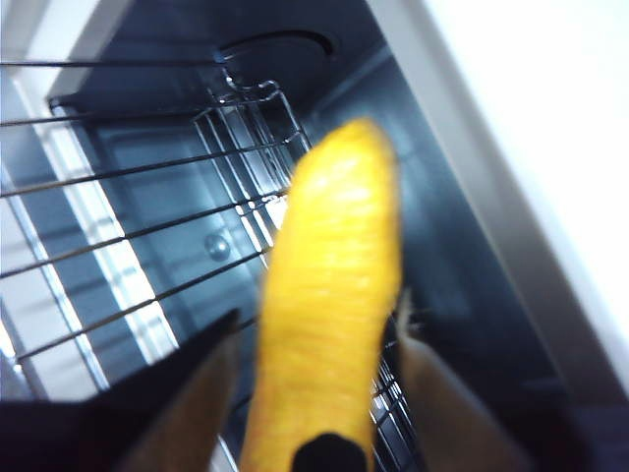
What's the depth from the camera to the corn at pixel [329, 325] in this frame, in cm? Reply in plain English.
As far as I can tell, the corn at pixel [329, 325] is 11.6 centimetres from the camera.
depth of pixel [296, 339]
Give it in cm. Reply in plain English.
The depth of pixel [296, 339] is 11.6 centimetres.
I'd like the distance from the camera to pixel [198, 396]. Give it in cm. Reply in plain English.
The camera depth at pixel [198, 396] is 9.2 centimetres.
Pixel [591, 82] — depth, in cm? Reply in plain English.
Pixel [591, 82] sits 8.7 centimetres from the camera.
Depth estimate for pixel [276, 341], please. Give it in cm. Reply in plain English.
Pixel [276, 341] lies at roughly 11.7 centimetres from the camera.
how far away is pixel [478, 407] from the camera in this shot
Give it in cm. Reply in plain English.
The estimated depth of pixel [478, 407] from the camera is 8.1 centimetres.
